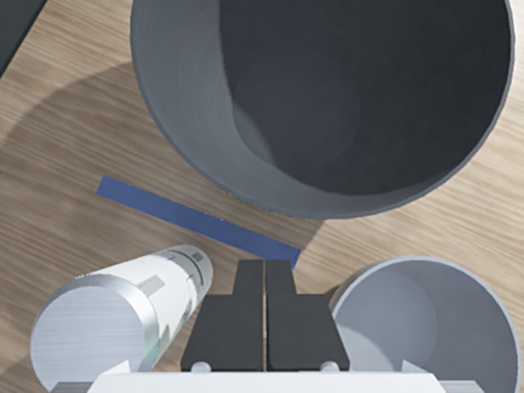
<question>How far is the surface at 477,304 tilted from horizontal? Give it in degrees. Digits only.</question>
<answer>75</answer>
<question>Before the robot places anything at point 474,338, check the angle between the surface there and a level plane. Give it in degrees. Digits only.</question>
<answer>70</answer>
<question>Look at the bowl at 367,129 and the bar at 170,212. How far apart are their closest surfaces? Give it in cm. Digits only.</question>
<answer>5</answer>
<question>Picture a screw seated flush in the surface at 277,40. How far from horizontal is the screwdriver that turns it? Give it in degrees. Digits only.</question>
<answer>45</answer>
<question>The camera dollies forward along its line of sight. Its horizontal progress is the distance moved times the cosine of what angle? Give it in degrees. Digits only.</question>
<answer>85</answer>
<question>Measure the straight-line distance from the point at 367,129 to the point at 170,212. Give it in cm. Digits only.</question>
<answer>20</answer>
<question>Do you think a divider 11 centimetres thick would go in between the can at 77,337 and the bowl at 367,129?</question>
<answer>no</answer>
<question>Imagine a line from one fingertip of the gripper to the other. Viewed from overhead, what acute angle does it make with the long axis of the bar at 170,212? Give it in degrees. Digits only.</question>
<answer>21</answer>
